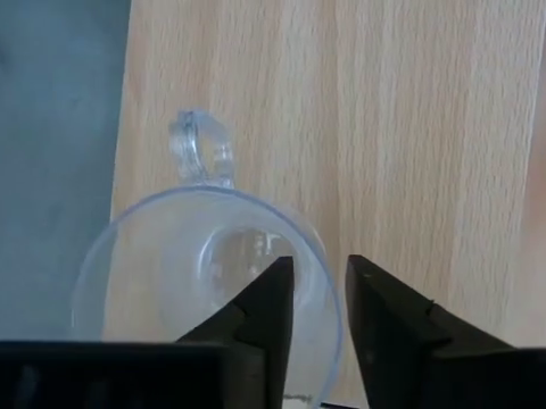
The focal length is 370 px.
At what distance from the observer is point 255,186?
0.18 metres

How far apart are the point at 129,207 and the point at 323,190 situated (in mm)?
100

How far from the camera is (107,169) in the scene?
3.891ft

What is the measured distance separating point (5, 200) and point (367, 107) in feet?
4.70

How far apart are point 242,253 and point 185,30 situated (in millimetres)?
116

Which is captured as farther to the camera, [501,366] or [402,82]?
[402,82]

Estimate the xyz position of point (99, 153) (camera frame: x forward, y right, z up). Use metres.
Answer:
(1.194, -0.553, 0.162)

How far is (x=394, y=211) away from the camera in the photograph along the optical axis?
0.17m

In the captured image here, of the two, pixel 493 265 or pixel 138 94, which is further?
pixel 138 94

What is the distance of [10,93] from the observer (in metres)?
1.25

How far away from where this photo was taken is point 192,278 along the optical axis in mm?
182

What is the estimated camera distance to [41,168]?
48.42 inches

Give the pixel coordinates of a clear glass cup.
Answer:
(182, 273)

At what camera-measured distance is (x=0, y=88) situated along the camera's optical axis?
1.26 metres

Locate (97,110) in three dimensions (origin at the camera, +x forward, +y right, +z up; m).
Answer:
(1.198, -0.562, 0.300)

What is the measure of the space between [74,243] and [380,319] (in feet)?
4.31

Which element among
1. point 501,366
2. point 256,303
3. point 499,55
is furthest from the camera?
point 499,55

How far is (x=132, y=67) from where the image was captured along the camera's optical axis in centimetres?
19.2
